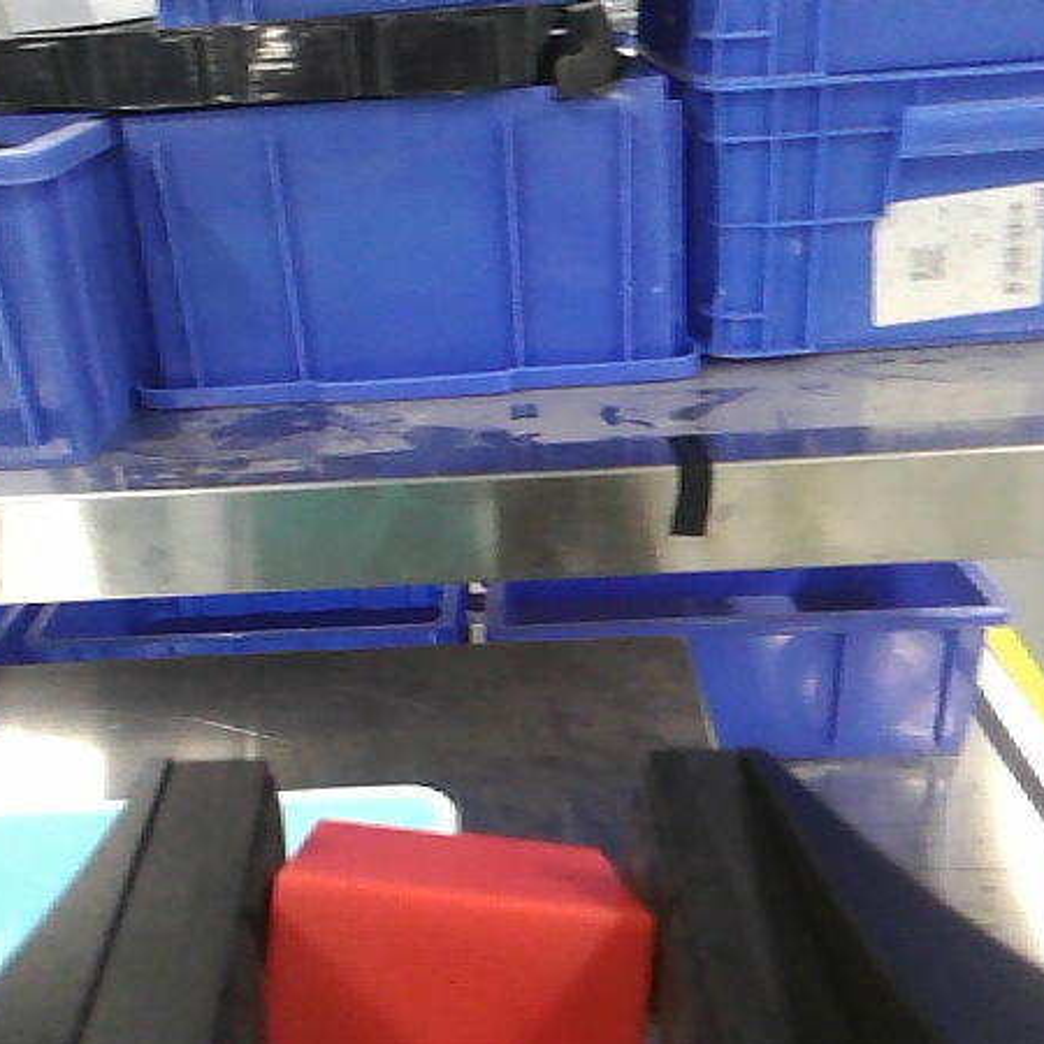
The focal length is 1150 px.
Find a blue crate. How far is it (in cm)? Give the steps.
Location: (428, 244)
Endpoints: (149, 266), (681, 226)
Span in the image = sqrt((681 - 149)**2 + (266 - 226)**2) = 534 px
Real span ~ 32.5 cm
Depth = focal length * real span / span in the image = 1150 * 32.5 / 534 = 70.0 cm
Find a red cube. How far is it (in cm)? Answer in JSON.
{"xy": [458, 973], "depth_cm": 10.3}
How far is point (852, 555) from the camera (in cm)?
56.7
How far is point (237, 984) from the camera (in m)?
0.087
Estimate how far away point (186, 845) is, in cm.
9.9
